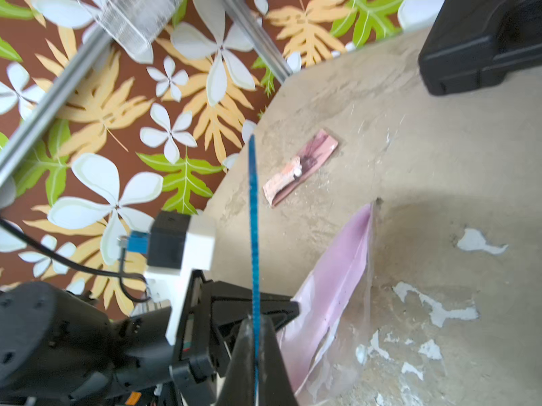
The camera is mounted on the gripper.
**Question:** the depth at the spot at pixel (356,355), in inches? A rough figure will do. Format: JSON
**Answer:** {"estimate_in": 9}

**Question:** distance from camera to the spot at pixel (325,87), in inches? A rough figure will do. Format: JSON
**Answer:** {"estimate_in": 21}

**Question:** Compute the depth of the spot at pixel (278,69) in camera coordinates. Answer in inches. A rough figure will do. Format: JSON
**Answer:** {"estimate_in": 29}

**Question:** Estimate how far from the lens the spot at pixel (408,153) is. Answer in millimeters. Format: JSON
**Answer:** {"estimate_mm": 309}

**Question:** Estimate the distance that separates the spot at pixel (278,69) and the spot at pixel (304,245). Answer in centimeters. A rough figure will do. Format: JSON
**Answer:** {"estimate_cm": 59}

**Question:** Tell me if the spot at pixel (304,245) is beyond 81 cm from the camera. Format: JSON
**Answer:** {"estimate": false}

